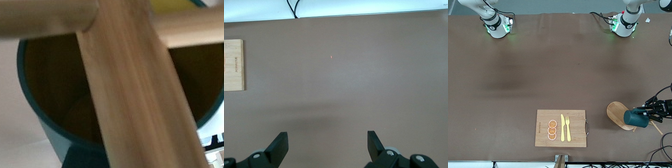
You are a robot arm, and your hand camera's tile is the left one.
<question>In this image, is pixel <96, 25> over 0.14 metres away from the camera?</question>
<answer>no</answer>
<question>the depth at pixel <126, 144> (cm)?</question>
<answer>8.5 centimetres</answer>
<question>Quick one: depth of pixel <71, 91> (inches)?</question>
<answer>7.7 inches</answer>
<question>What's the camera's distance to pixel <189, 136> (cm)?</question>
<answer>8.5 centimetres</answer>
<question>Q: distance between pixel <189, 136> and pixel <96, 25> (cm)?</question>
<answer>4.0 centimetres</answer>
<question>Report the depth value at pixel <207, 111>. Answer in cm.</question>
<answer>13.6 centimetres</answer>
